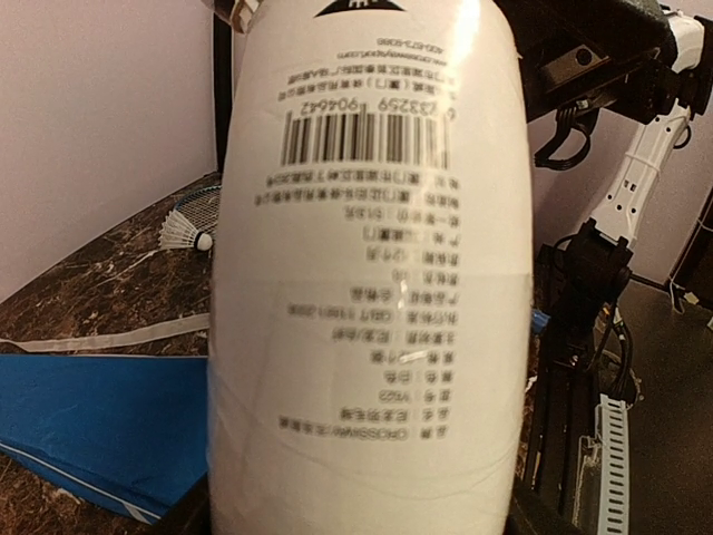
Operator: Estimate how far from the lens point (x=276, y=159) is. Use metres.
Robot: 0.052 m
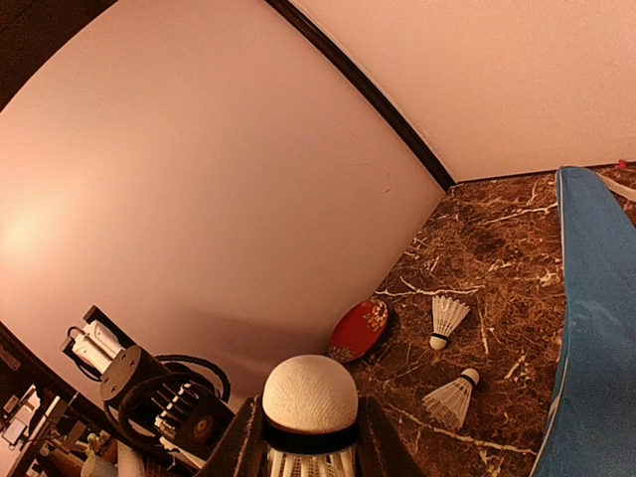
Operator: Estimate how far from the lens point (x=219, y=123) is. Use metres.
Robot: 0.688 m
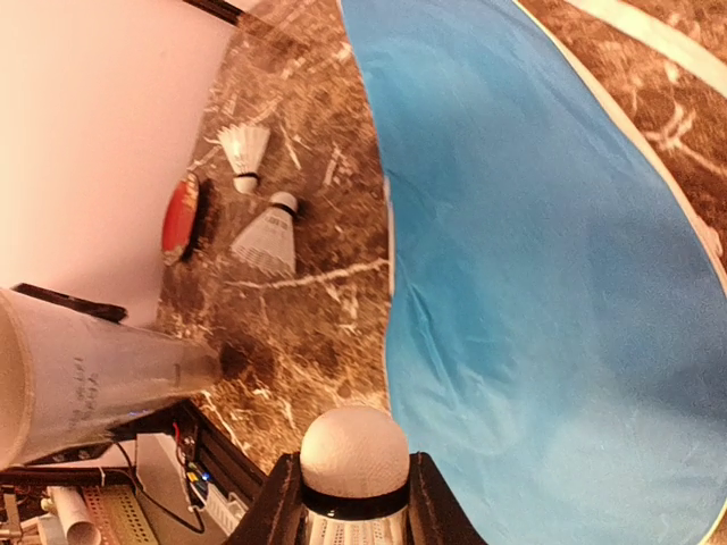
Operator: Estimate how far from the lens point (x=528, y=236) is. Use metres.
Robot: 0.203 m
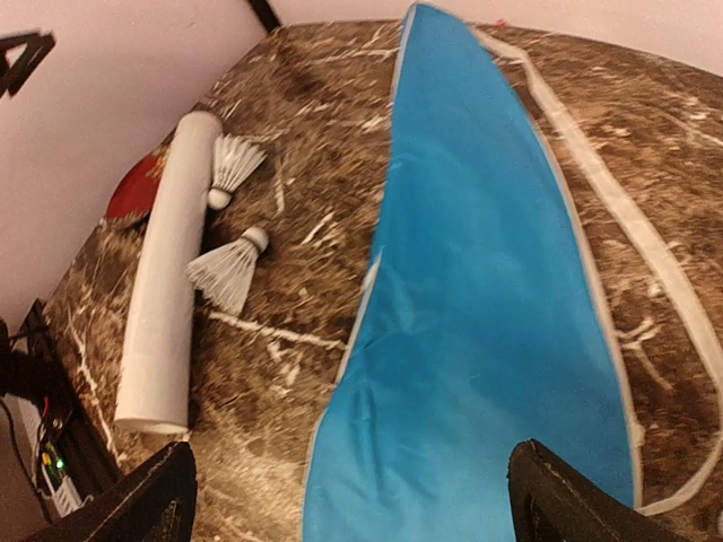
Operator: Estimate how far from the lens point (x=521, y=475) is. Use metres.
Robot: 0.089 m
